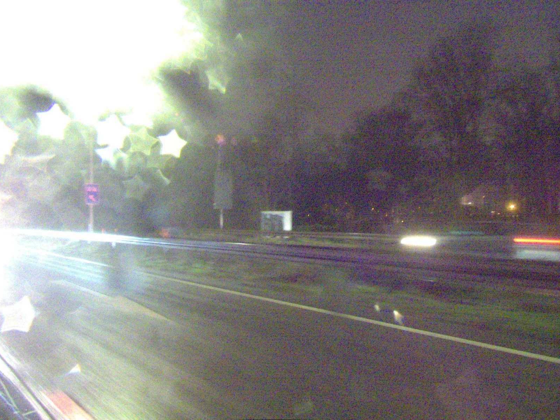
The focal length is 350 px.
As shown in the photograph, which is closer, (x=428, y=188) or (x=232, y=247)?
(x=232, y=247)

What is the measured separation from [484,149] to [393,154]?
10646 mm

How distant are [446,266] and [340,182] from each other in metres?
31.0

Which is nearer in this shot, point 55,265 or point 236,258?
point 236,258

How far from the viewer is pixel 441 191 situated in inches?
834

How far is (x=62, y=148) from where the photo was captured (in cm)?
1482

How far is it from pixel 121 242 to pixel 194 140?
77.2 feet

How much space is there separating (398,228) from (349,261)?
16072mm

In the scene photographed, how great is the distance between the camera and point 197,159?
37798 mm

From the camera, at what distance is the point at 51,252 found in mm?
14778

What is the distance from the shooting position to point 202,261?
1008cm

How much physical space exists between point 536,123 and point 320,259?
135 feet

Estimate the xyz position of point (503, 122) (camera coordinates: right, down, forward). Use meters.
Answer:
(14.62, -5.56, 22.91)

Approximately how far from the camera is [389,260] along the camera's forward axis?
6.10m

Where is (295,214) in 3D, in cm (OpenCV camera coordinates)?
(125, 34, 2731)

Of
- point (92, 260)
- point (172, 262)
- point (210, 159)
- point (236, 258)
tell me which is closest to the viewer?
point (236, 258)

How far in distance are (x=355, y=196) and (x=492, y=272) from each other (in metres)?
37.5

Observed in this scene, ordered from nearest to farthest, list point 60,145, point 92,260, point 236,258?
1. point 236,258
2. point 92,260
3. point 60,145

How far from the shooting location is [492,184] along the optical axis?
1849cm

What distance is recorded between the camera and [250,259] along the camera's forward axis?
28.4 feet

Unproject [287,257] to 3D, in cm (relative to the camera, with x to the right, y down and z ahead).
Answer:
(17, 101, 757)

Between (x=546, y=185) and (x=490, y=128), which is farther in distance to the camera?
(x=546, y=185)

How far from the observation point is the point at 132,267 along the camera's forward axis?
10.0 meters
